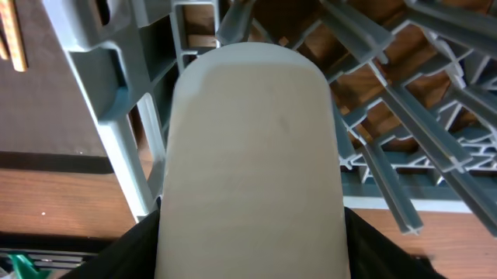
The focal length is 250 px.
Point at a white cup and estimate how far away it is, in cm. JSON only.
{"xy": [252, 155], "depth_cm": 7.7}
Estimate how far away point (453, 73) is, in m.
0.166
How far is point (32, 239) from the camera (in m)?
0.355
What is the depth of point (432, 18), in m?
0.134
